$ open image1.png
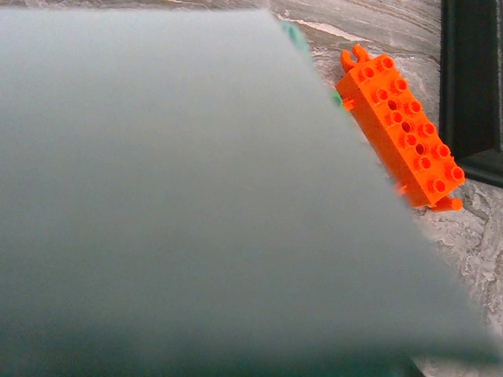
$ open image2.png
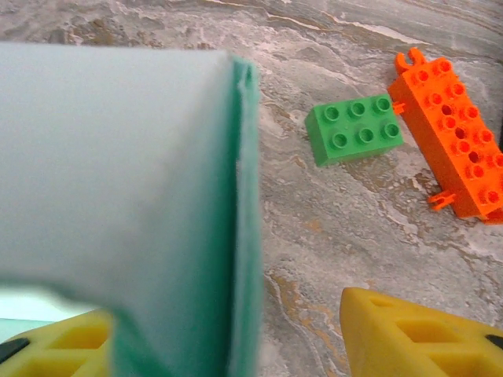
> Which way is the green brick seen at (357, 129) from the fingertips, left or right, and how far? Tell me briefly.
Maybe 5.9 centimetres to the right.
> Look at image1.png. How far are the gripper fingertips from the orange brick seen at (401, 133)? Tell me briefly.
Estimated at 14.6 centimetres.
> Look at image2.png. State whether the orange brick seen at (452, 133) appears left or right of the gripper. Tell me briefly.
The answer is right.
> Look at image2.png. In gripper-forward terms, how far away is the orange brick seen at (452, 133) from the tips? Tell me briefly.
10.7 centimetres forward.
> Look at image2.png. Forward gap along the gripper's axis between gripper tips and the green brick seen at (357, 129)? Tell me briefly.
10.2 centimetres ahead.
